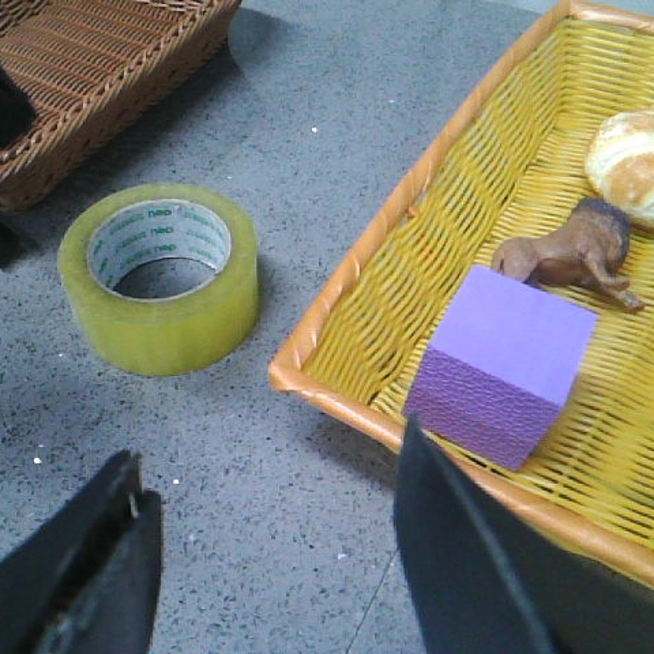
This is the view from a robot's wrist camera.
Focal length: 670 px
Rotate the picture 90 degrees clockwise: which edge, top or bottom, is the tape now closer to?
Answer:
Top
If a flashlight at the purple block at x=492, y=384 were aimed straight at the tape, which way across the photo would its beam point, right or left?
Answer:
Left
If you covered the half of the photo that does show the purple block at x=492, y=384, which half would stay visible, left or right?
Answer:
Left
